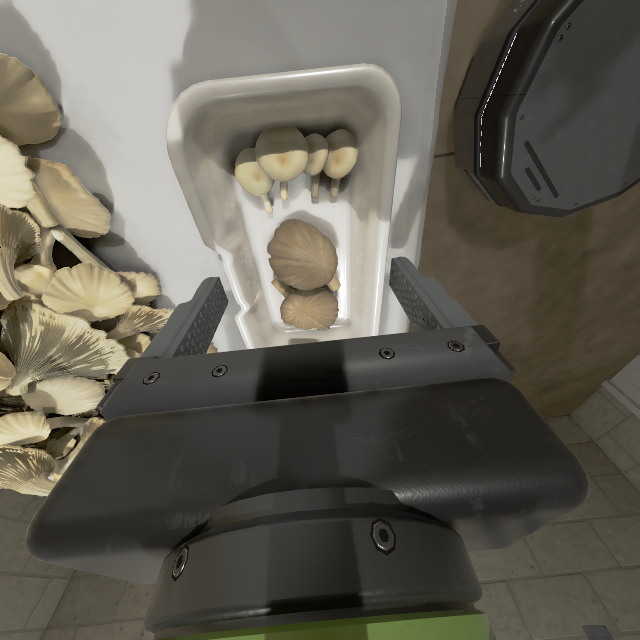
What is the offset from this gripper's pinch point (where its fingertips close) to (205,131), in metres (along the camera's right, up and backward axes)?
(-0.043, 0.058, 0.053)

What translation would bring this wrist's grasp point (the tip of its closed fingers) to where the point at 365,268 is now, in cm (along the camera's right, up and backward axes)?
(3.9, 0.8, 0.2)

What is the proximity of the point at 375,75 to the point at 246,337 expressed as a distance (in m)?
0.155

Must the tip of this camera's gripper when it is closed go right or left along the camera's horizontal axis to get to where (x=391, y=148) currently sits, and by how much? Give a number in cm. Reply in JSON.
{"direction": "right", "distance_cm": 4.1}

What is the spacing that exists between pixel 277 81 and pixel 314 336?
0.161 meters

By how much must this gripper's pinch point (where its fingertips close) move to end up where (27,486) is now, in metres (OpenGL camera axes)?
(-0.193, -0.141, -0.005)

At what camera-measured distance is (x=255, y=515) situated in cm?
4.0

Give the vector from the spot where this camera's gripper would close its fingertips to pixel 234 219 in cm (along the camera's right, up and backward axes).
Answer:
(-4.2, 3.3, 1.8)

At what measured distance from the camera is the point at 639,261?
1107 mm

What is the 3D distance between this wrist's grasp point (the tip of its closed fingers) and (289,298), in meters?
0.021

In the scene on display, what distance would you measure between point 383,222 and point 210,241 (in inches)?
3.68

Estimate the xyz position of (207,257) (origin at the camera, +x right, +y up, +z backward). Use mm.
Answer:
(-80, 45, -172)

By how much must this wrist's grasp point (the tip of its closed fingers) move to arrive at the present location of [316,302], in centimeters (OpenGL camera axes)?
(0.6, -1.3, -1.9)

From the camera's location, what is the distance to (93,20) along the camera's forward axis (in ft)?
0.330

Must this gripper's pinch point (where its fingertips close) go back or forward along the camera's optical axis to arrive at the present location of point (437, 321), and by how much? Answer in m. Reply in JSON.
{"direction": "back", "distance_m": 0.059}

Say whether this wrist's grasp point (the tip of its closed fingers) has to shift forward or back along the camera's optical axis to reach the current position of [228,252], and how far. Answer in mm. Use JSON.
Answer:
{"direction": "back", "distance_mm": 26}

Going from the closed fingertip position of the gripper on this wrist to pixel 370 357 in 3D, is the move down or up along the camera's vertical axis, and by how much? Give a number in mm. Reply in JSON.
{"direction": "down", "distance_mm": 37}

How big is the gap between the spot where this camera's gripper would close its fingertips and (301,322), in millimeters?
42

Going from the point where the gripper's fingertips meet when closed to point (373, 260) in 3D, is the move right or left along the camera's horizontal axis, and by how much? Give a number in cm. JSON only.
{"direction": "right", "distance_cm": 4.1}

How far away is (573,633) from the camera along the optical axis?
1.286 metres
